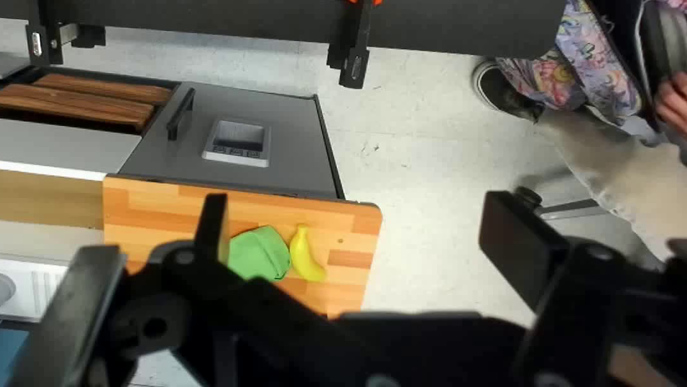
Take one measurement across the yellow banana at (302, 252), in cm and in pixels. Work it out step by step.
True size ≈ 7.5 cm
Edges: (295, 234), (314, 281)
Size in the image = √((314 - 295)² + (281 - 234)²) = 51 px
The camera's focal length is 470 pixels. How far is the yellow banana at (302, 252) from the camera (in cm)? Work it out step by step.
Depth = focal length · true size / size in the image = 470 · 7.5 / 51 = 69.1 cm
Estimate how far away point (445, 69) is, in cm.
111.7
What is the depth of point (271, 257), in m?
0.64
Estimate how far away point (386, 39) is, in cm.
48.6
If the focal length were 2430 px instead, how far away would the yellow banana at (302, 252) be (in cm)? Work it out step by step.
Depth = focal length · true size / size in the image = 2430 · 7.5 / 51 = 357.4 cm
